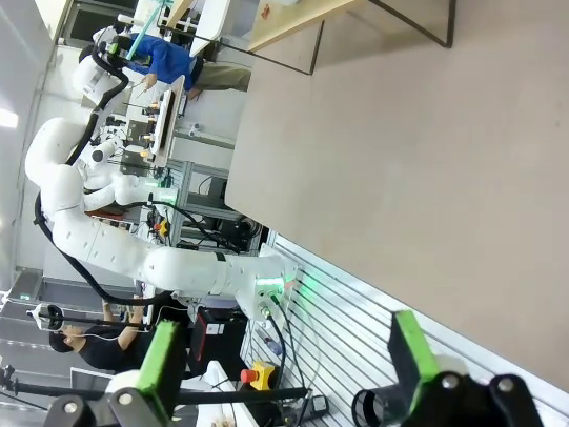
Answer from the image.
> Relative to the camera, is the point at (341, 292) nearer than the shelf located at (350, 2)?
No
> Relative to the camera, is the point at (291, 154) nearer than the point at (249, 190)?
Yes
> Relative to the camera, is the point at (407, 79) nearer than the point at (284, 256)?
Yes
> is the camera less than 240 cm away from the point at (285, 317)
Yes
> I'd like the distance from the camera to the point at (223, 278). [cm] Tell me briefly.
The point at (223, 278) is at a depth of 98.5 cm.
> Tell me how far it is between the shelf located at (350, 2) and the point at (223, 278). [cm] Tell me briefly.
The distance separating the shelf located at (350, 2) and the point at (223, 278) is roughly 75.1 cm.
